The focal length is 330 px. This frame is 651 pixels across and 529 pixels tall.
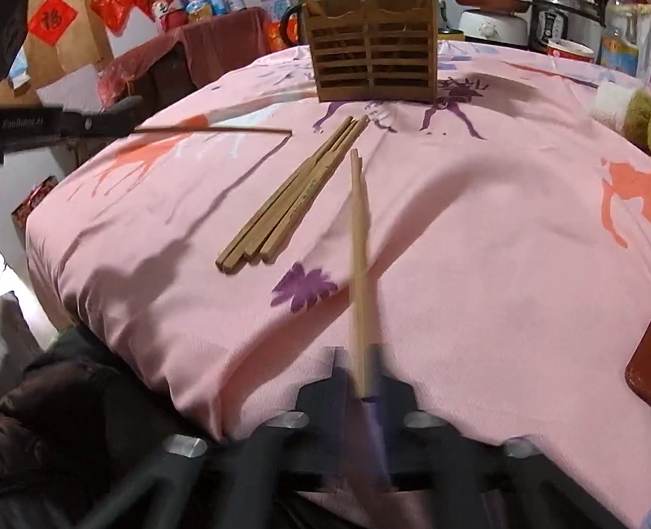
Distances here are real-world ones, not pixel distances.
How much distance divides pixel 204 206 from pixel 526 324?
0.759 ft

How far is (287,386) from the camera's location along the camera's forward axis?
0.409ft

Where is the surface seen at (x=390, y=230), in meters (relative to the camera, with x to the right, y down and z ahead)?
(0.035, -0.019, 0.173)

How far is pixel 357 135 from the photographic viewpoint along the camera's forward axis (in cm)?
28.4

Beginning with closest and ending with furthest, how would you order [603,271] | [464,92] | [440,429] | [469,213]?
[440,429] → [603,271] → [469,213] → [464,92]

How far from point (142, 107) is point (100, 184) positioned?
6.529 feet

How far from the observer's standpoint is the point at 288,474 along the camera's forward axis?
2.53 inches

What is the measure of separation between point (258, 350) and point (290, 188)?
5.17 inches

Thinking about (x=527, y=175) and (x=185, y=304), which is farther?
(x=527, y=175)

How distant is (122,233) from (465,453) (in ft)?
0.940

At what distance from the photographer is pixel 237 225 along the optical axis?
0.704ft

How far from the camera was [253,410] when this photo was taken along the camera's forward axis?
12.0cm

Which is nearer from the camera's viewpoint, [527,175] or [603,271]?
[603,271]

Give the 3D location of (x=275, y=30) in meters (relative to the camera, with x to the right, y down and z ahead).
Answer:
(-0.388, -1.624, 1.827)

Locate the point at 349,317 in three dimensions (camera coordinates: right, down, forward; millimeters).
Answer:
(11, 24, 143)

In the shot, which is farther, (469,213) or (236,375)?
(469,213)

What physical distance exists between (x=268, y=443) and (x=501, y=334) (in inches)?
4.14

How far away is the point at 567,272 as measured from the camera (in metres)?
0.136

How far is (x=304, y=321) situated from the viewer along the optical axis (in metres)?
0.141

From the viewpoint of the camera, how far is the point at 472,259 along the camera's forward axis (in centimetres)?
15.5

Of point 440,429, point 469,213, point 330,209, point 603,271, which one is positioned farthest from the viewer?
point 330,209

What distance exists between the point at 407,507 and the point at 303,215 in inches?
6.79

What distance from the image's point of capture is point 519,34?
25.47 inches
